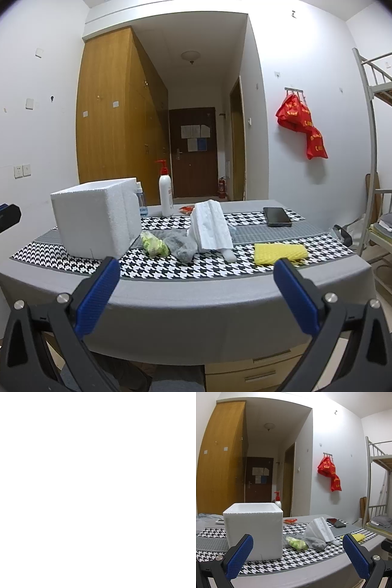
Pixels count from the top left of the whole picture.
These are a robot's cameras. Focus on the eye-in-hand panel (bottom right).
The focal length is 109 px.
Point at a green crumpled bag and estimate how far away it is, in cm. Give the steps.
Location: (296, 542)
Edges: (285, 541), (307, 548)
Size in the image = √((307 − 285)² + (548 − 541)²) = 23 px
Real size ≈ 8.8 cm
Distance from the camera = focal length × real size ÷ size in the image = 109 × 8.8 ÷ 23 = 41.7 cm
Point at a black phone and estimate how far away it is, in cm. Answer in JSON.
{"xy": [336, 523], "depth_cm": 68.9}
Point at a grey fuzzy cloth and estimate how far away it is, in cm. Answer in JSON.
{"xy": [315, 542], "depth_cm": 41.0}
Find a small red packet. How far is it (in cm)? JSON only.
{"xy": [290, 521], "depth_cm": 67.4}
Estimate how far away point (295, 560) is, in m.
0.33
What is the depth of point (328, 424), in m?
1.66
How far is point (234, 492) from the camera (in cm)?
180.4
